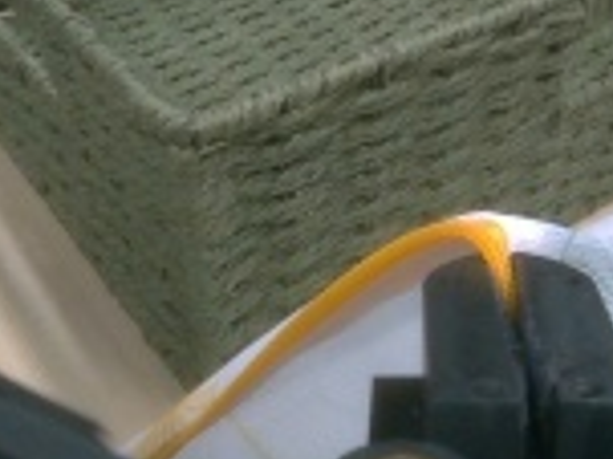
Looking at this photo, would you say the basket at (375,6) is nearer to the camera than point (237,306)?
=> no
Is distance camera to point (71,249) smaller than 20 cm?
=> no
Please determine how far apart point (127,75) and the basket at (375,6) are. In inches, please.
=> 10.5 in
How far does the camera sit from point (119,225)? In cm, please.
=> Roughly 29.3 cm.
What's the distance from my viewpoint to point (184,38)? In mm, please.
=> Maybe 444 mm.
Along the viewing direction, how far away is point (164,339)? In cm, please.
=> Roughly 29.8 cm from the viewpoint.
